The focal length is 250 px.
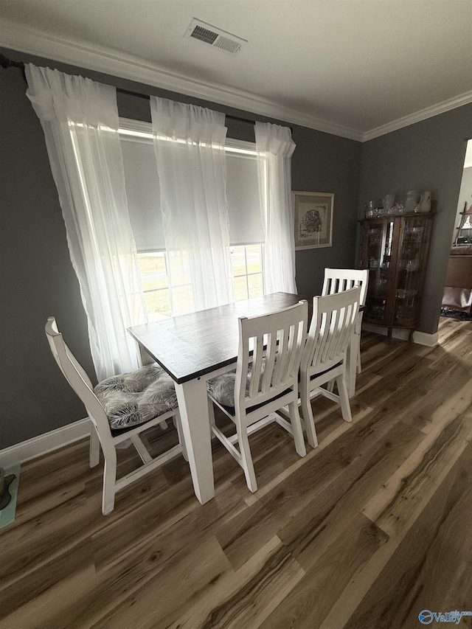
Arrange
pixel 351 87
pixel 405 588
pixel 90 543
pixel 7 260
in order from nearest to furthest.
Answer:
1. pixel 405 588
2. pixel 90 543
3. pixel 7 260
4. pixel 351 87

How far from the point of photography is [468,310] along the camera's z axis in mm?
3602

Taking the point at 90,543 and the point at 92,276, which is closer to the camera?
the point at 90,543

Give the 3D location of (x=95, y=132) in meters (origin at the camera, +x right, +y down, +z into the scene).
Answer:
(-0.88, -1.14, 1.55)

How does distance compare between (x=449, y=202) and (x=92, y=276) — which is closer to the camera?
(x=92, y=276)

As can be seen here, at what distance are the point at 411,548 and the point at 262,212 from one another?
97.7 inches

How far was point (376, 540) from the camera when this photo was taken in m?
1.17

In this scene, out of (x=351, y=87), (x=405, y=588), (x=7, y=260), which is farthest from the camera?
(x=351, y=87)

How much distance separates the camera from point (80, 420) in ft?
6.16

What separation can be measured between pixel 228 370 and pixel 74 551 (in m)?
1.14

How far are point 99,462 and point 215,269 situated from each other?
164 centimetres

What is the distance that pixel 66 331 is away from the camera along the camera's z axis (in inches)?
68.2

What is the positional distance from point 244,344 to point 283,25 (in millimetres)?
1823

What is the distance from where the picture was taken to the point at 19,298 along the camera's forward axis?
1554mm

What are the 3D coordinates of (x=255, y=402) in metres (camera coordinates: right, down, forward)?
(0.11, 0.48, 1.34)

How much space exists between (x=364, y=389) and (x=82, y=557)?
2241mm

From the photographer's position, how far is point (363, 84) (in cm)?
203

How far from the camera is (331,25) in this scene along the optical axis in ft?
4.67

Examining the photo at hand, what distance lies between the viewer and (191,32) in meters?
1.41

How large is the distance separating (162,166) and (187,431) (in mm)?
1780

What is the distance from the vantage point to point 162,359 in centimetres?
127

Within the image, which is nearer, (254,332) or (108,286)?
(254,332)

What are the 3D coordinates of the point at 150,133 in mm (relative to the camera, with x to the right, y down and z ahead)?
(-628, -1320, 1801)
